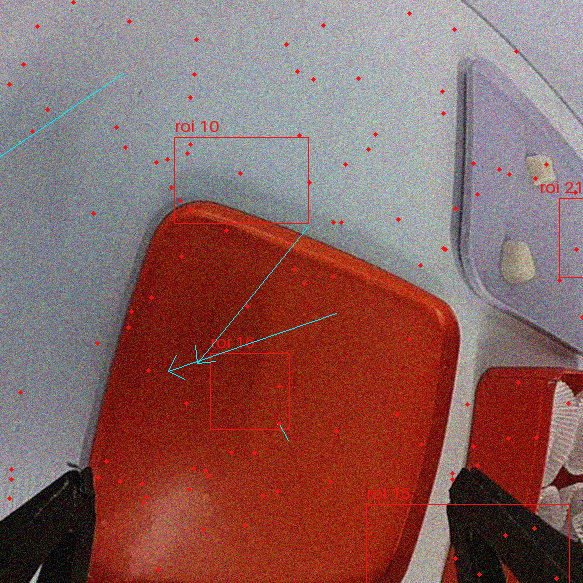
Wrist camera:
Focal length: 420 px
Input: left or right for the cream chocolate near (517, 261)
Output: right
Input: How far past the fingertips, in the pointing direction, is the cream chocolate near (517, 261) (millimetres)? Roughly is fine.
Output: 190 millimeters
